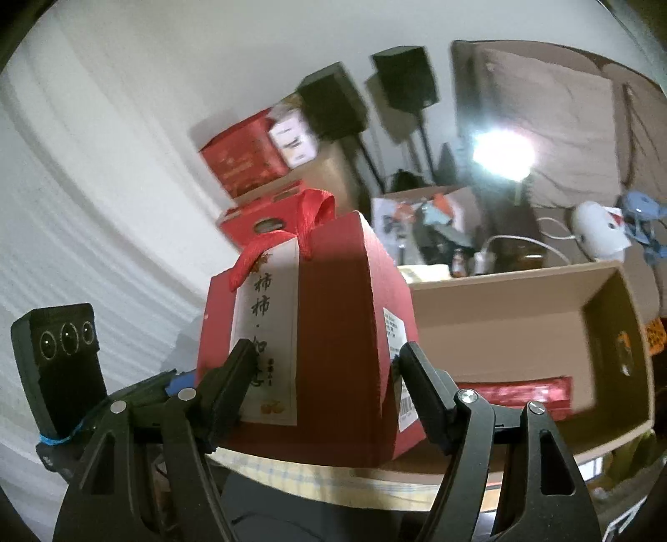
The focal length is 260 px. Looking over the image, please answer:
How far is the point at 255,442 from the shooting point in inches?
4.02

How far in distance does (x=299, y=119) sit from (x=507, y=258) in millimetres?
692

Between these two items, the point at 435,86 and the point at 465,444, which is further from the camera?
the point at 435,86

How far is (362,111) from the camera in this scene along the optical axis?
699 mm

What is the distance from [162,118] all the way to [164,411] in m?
0.877

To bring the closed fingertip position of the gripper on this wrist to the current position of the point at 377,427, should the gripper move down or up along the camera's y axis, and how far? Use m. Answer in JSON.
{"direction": "down", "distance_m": 0.020}

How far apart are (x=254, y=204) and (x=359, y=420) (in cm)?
81.0

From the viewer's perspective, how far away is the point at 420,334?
1.270 feet

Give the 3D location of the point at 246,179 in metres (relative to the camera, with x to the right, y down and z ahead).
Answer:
(-0.261, -0.318, 0.773)

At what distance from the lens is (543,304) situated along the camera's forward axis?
28.4 centimetres

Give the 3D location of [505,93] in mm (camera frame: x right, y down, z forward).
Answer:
(549, -562, 485)

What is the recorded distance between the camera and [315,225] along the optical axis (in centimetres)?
14.3

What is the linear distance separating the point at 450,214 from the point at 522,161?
1.058 ft

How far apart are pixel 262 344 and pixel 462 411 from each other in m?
0.095

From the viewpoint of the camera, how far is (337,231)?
13.1 centimetres

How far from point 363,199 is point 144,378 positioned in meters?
1.050

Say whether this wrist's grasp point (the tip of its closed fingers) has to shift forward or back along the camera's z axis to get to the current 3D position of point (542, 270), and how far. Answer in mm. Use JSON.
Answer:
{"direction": "forward", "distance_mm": 115}

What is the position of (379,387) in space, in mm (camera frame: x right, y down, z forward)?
(20, 42, 89)

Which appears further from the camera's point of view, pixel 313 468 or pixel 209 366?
pixel 313 468

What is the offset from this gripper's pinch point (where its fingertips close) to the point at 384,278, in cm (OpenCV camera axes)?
(2.9, -3.6, 0.1)

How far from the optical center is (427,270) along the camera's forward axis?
0.462m

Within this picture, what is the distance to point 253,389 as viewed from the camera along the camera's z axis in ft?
0.377

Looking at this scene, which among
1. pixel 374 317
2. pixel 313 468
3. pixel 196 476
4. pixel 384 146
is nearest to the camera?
pixel 196 476

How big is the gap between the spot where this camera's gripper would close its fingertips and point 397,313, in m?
0.041

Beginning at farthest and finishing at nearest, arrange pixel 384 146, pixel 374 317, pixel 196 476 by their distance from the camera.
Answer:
1. pixel 384 146
2. pixel 374 317
3. pixel 196 476

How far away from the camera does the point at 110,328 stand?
0.510 m

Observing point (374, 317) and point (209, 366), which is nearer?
point (374, 317)
